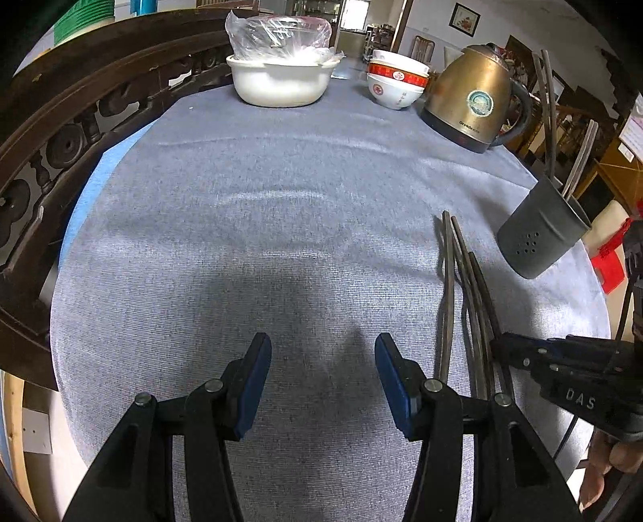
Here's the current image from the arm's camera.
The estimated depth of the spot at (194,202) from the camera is 18.8 cm.
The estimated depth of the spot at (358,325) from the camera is 15.5 cm.
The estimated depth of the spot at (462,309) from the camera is 17.3 cm.
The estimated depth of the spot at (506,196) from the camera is 29.5 cm.
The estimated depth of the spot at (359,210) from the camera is 21.0 cm.
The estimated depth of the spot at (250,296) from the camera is 15.4 cm.
